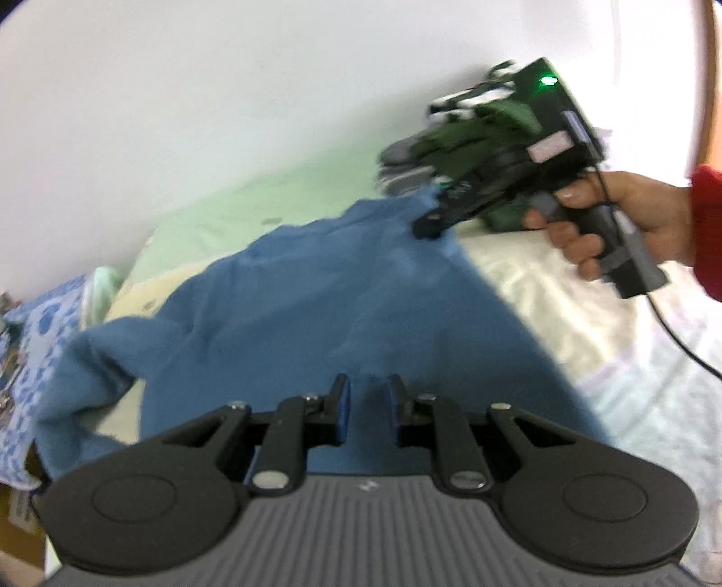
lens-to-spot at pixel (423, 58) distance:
47.0 cm.
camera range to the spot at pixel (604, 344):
21.4 cm.
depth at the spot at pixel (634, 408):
16.9 cm.
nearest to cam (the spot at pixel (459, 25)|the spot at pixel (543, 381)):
The spot at pixel (543, 381).
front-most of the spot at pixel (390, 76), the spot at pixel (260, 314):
The spot at pixel (260, 314).
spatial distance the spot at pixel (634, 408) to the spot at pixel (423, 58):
59.0 cm.
